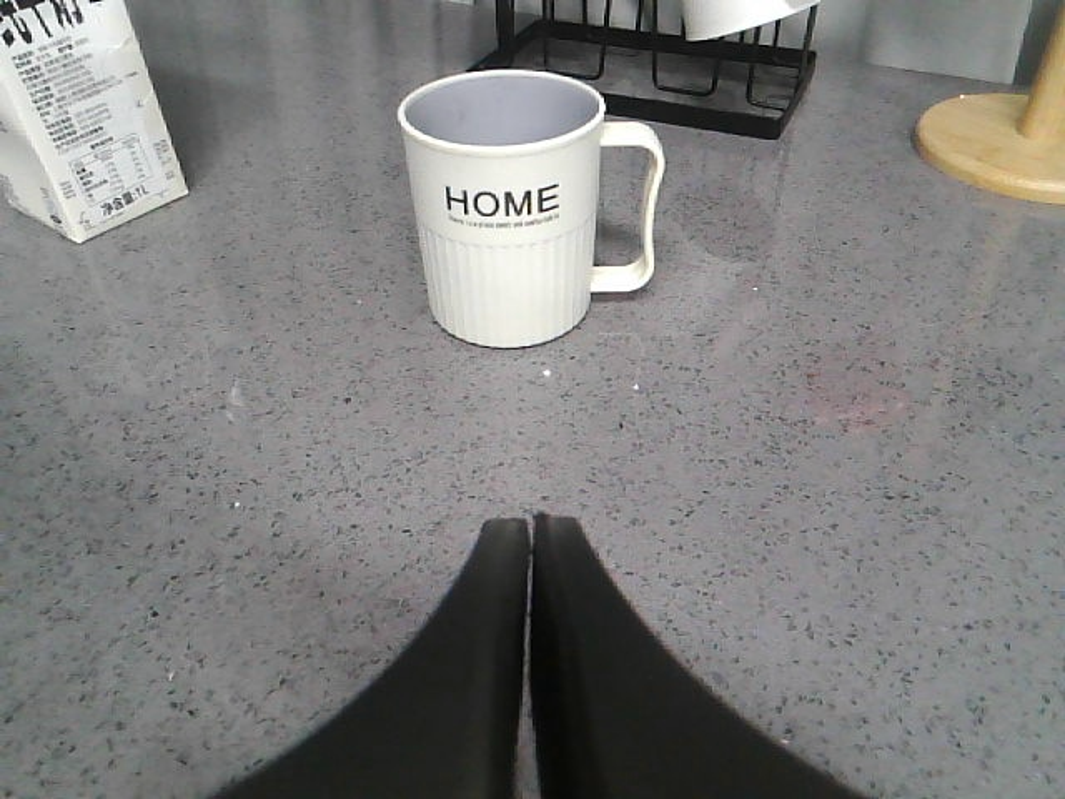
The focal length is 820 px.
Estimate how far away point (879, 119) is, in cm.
54.9
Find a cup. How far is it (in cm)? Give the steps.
Location: (530, 283)
Edge pixels: (519, 71), (563, 334)
Size in the image = sqrt((563 - 519)**2 + (334 - 71)**2) = 267 px
Actual size ~ 11.7 cm
Distance from the camera = focal length * actual size / size in the image = 820 * 11.7 / 267 = 35.9 cm
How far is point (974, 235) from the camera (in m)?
0.433
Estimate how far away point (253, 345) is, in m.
0.375
